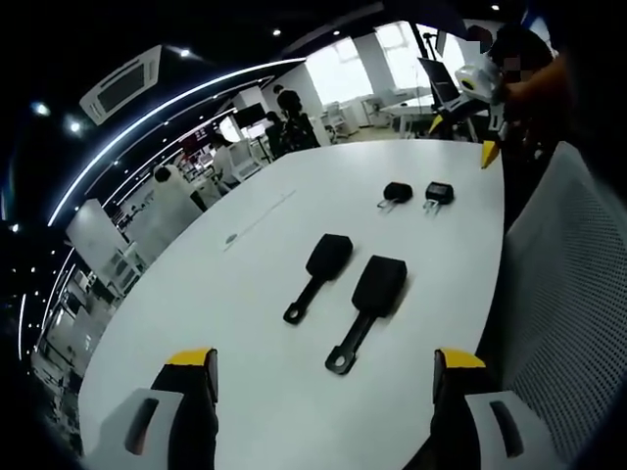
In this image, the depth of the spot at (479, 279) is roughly 21 cm.
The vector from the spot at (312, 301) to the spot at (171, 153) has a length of 658 cm.
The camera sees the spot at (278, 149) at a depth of 262 cm.
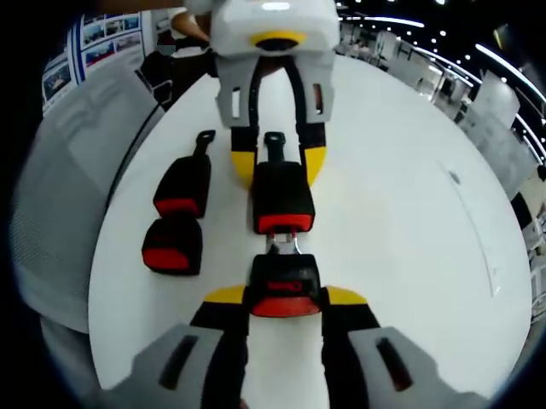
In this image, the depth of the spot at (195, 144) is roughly 23 cm.
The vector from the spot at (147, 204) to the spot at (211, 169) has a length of 9 cm.
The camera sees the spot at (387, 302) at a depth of 13 cm.
